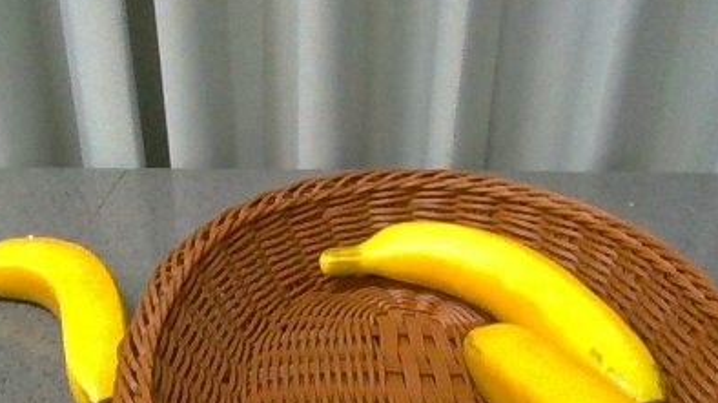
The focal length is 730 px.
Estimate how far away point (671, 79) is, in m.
0.63
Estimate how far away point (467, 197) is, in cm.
42.6
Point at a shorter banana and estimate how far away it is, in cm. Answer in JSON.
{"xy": [44, 270], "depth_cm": 40.9}
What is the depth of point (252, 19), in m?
0.61
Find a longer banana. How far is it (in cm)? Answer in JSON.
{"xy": [491, 270], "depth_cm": 38.2}
